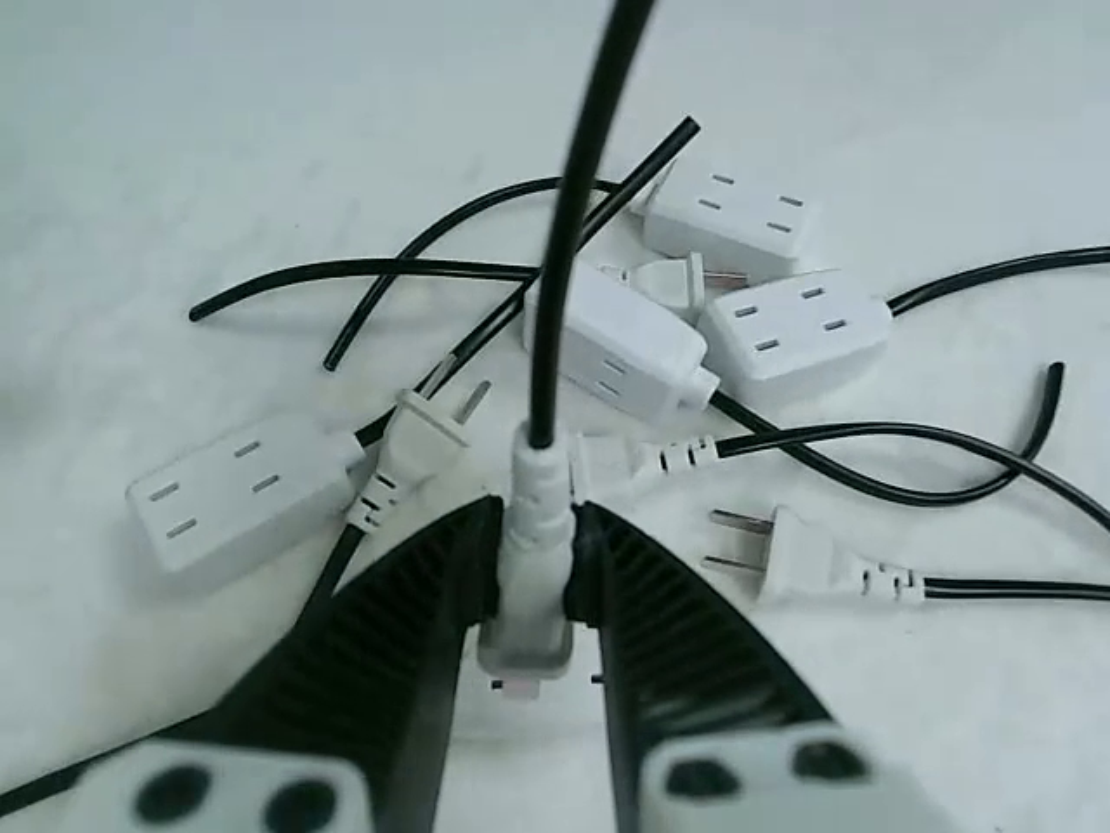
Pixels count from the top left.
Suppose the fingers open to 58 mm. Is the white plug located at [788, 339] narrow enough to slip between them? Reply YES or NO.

YES

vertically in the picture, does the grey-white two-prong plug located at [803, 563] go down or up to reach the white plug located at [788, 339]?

up

